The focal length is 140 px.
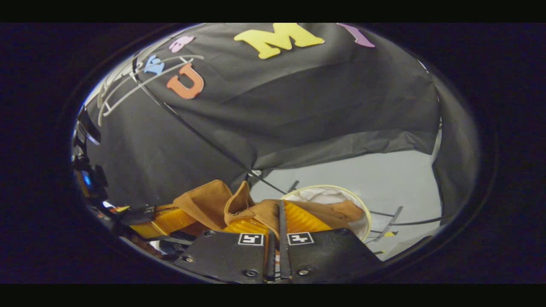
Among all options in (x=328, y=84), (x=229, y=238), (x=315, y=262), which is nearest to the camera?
(x=315, y=262)

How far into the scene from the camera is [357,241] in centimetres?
6.2

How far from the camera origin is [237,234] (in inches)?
3.13

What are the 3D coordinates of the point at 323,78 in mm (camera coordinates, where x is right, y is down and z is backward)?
(302, -560, -598)

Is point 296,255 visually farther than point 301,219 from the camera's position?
No

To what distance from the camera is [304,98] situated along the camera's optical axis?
767 millimetres

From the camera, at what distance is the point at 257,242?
0.073 metres

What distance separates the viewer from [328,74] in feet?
1.843

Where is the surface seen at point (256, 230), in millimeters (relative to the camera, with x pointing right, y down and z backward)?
(-10, 55, -96)

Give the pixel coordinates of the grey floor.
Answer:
(383, 175)

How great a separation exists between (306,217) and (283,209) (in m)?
0.023

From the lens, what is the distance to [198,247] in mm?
63

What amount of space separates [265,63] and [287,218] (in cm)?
86.2

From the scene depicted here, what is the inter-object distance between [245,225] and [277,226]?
0.083ft

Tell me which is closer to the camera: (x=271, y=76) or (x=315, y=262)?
(x=315, y=262)

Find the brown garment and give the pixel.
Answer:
(204,202)

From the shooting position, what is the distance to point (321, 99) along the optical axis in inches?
29.06

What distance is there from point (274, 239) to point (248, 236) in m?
0.020

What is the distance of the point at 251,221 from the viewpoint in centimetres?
10.7

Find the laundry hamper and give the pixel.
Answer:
(362, 211)
